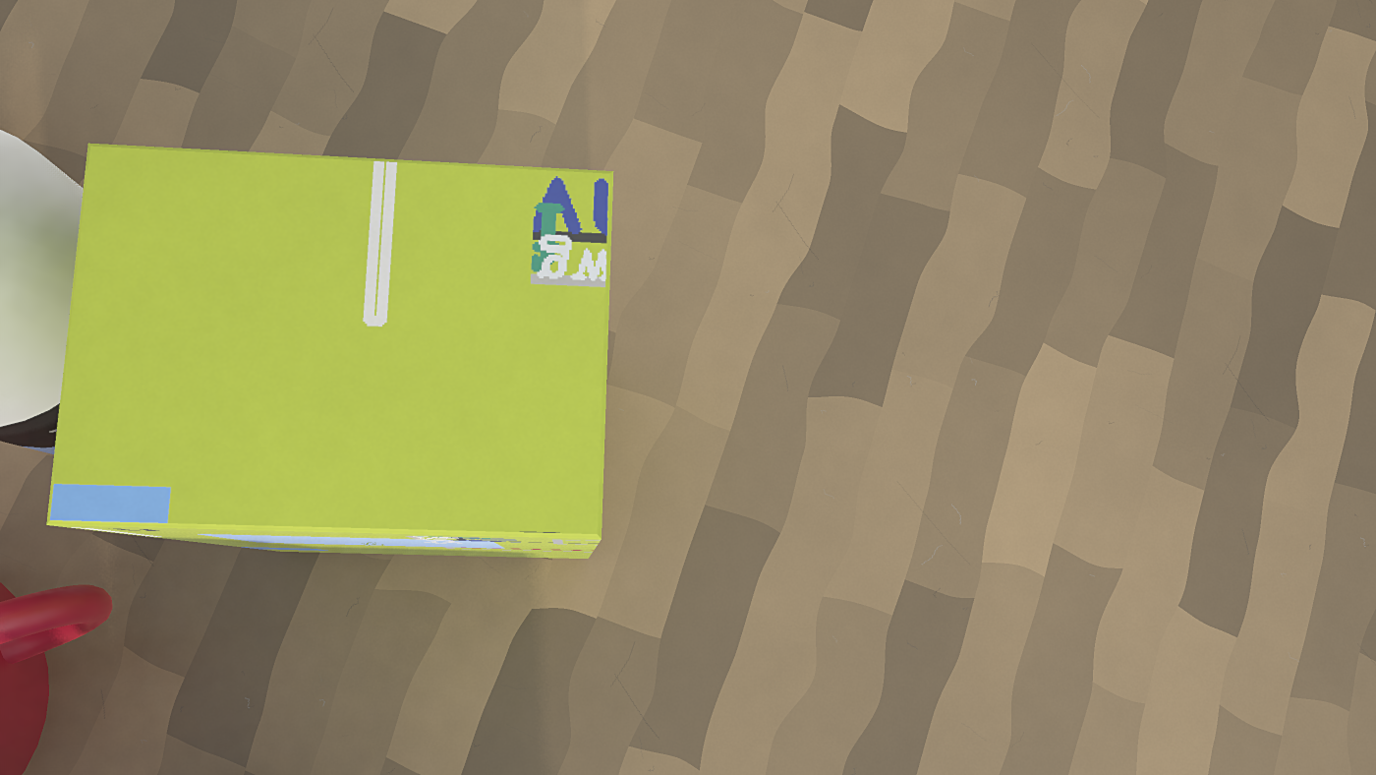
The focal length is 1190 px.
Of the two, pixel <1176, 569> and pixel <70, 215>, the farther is pixel <1176, 569>.
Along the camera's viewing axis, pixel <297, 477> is 20.6 cm out.
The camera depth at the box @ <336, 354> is 21.0 cm.
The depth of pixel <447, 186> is 21.7 cm.
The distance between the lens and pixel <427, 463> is 20.8 cm.
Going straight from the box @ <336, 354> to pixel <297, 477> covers 2.2 cm.
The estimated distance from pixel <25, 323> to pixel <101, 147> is 4.0 cm.
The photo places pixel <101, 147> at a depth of 21.2 cm.
